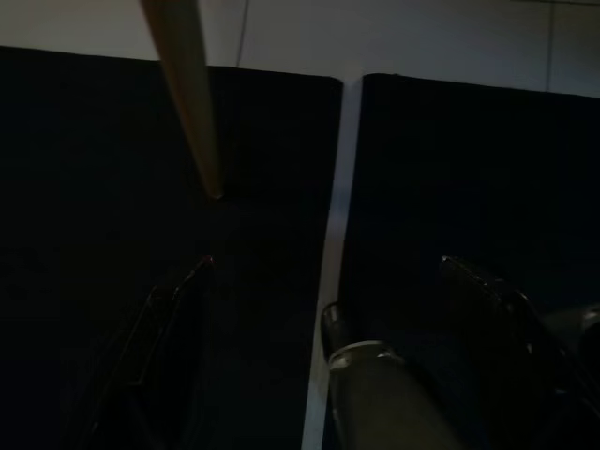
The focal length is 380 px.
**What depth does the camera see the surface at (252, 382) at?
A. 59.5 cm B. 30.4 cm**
A

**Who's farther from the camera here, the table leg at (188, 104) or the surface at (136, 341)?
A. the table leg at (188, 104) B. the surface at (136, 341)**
A

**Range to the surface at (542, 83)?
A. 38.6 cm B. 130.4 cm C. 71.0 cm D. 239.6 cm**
C

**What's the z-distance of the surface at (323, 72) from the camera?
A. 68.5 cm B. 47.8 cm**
A

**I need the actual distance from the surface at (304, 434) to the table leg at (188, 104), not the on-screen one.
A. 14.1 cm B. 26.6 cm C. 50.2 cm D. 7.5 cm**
C

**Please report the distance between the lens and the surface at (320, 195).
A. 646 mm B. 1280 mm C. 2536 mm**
A

